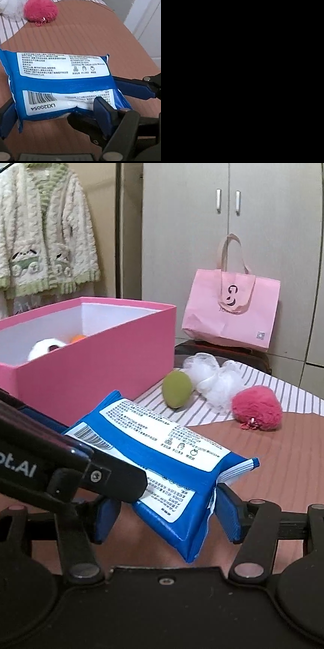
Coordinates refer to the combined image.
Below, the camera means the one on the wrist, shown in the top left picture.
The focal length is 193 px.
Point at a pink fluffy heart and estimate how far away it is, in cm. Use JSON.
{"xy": [40, 14], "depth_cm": 33.8}
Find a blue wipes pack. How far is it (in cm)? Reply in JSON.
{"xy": [60, 83], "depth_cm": 16.2}
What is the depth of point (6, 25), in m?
0.332
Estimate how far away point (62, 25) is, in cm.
36.7
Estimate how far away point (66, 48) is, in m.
0.325
